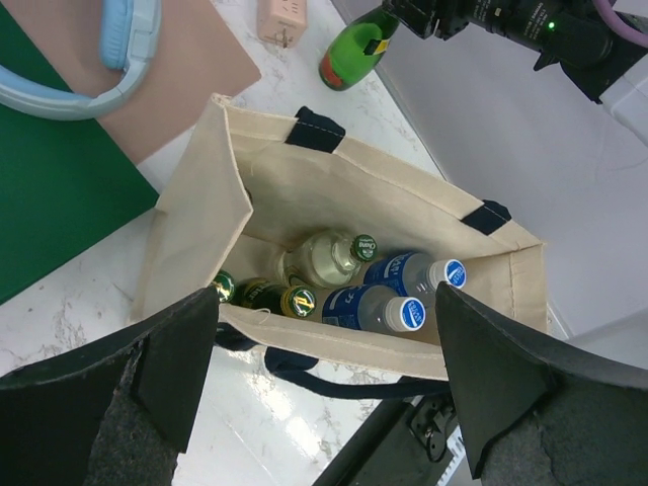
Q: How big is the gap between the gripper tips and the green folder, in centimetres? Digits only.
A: 36.2
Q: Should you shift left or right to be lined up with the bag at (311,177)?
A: left
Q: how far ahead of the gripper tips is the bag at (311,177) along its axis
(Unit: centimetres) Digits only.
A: 18.1
